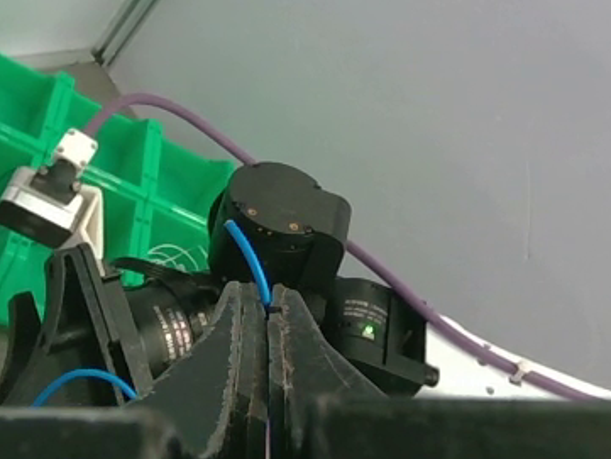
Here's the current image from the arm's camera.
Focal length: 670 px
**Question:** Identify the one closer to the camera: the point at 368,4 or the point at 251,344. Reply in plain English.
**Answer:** Checking the point at 368,4 against the point at 251,344, the one with less depth is the point at 251,344.

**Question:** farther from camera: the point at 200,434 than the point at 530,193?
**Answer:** no

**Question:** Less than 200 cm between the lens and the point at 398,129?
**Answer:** yes

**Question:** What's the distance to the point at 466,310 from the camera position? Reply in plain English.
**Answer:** In camera coordinates, the point at 466,310 has a depth of 83.3 cm.

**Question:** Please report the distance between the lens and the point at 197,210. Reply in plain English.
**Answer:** The depth at the point at 197,210 is 89.6 cm.

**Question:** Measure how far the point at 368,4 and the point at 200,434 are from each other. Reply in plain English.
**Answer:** The point at 200,434 lies at a distance from the point at 368,4 of about 77.8 cm.

